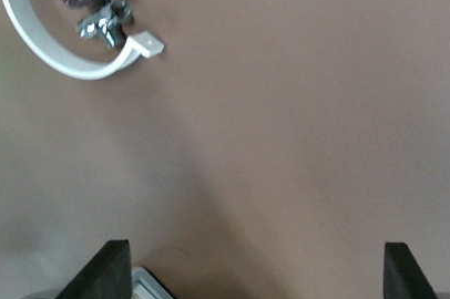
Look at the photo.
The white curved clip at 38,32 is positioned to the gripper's left.
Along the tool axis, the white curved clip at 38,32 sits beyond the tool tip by 295 millimeters.
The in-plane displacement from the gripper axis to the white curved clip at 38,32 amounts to 249 millimeters left and 111 millimeters up.
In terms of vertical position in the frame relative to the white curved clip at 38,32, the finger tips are further down.
